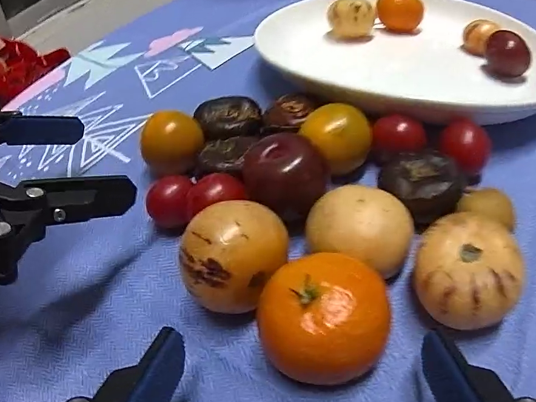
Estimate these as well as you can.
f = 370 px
<question>For a two-finger grasp, how wide is the tangerine located at (322, 309)?</question>
<answer>43 millimeters</answer>
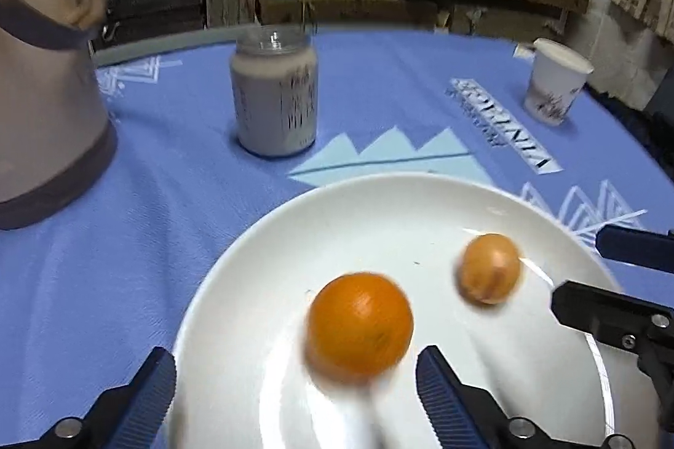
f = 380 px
<question>For a two-finger grasp, how wide is the orange located at (361, 323)?</question>
<answer>45 millimeters</answer>
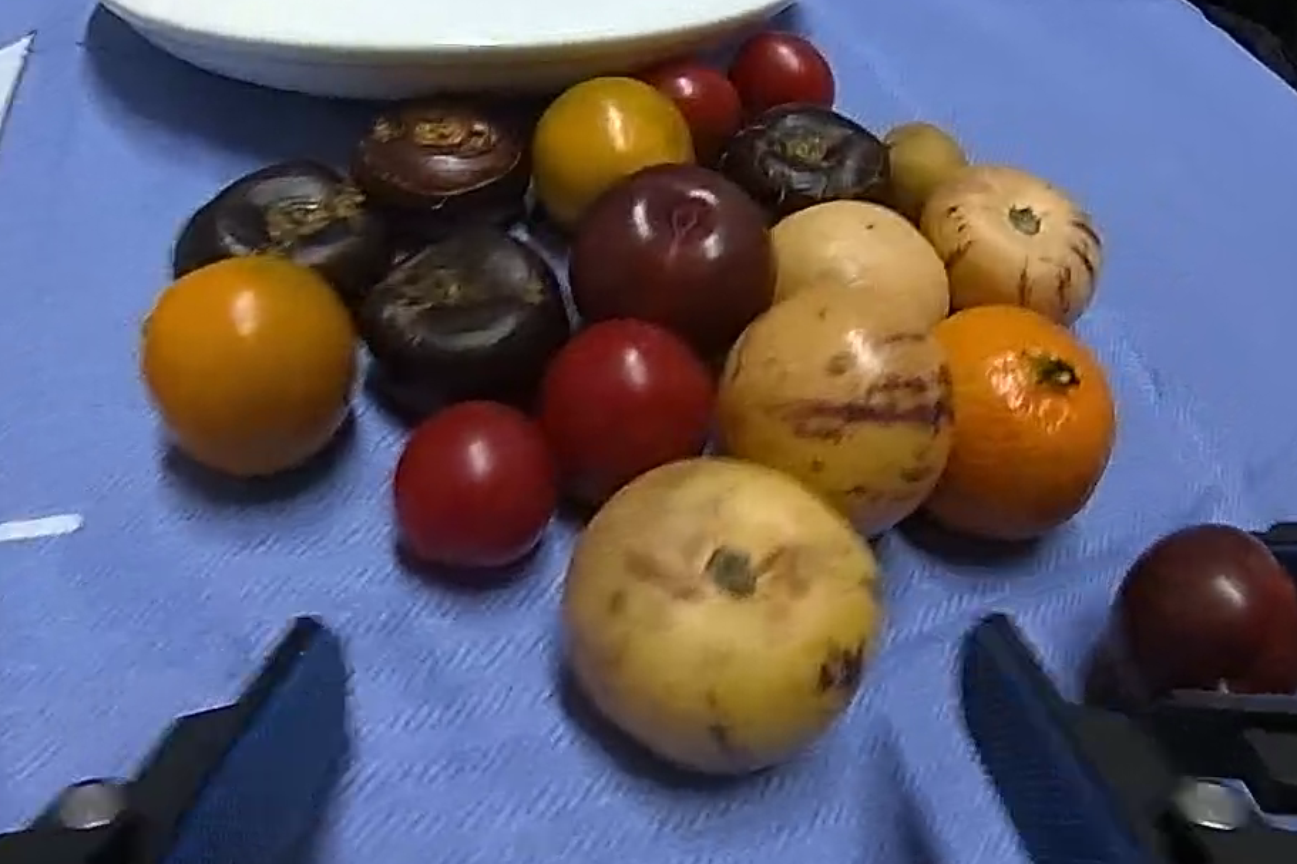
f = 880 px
<question>For a two-finger grasp, how wide is the large yellow fruit located at (718, 592)?</question>
<answer>44 millimeters</answer>
